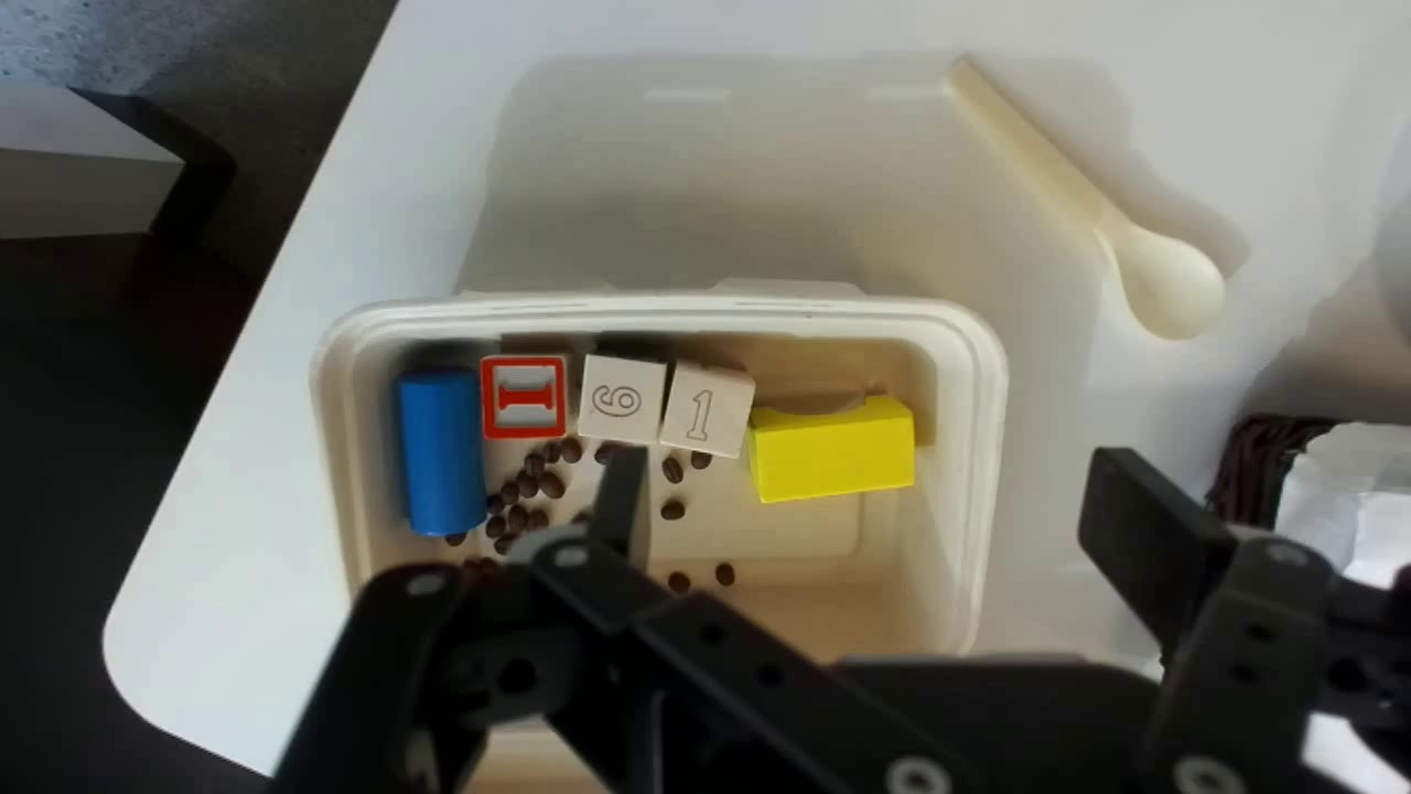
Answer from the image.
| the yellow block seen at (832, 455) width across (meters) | 0.03 |
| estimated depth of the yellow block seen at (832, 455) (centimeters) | 30 |
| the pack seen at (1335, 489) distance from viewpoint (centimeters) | 27 |
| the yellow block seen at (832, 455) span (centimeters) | 6 |
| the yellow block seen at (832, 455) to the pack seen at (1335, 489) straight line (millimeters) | 165 |
